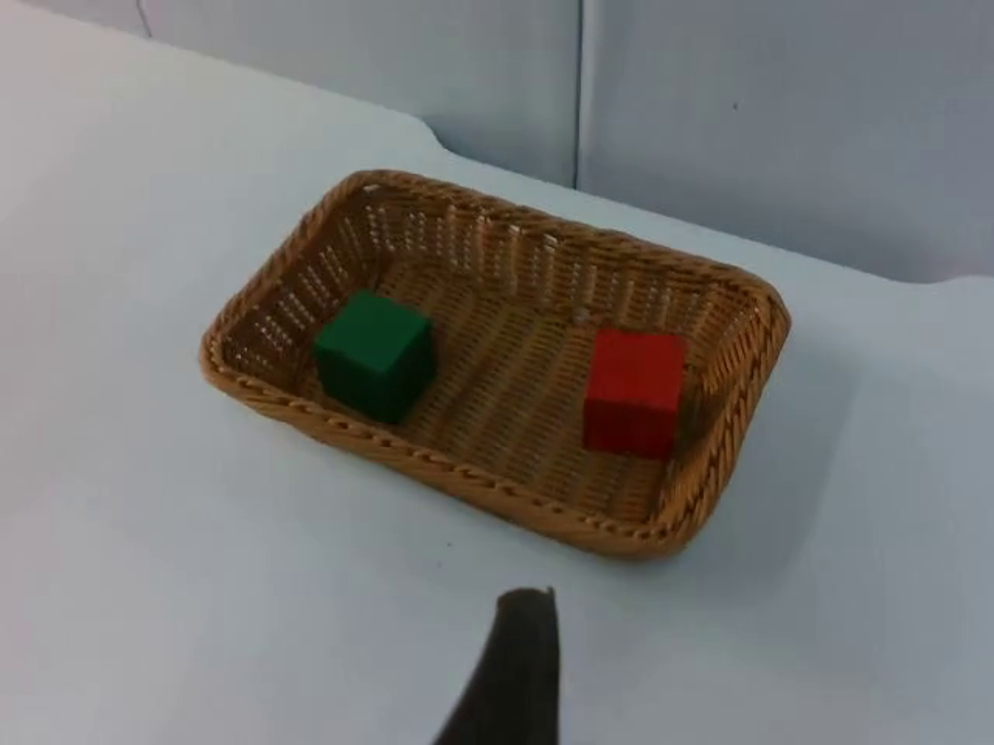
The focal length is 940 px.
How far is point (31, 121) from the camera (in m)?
0.764
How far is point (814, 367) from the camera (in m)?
0.580
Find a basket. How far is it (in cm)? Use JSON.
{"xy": [466, 481], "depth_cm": 46.4}
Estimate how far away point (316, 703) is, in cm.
46.7
